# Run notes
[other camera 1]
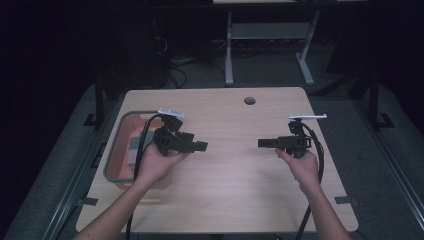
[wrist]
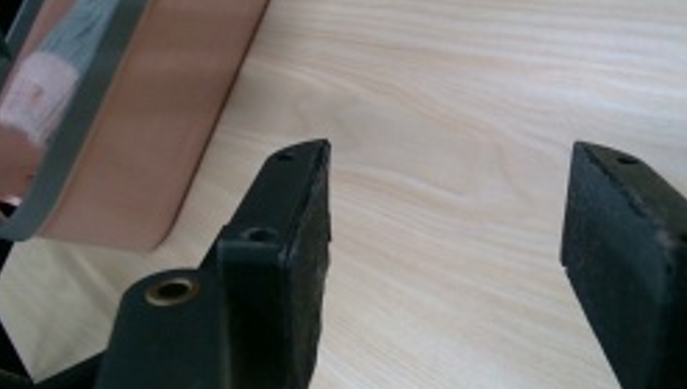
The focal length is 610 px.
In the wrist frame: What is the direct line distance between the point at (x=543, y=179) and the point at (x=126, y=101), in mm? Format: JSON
{"answer_mm": 236}
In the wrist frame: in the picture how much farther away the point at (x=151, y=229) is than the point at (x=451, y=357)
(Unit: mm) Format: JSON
{"answer_mm": 153}
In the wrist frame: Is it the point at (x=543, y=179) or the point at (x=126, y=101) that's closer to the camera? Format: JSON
{"answer": "point at (x=543, y=179)"}
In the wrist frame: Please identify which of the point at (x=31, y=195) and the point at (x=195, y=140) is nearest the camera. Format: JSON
{"answer": "point at (x=31, y=195)"}
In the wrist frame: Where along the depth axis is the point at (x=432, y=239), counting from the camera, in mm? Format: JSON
{"answer_mm": 248}
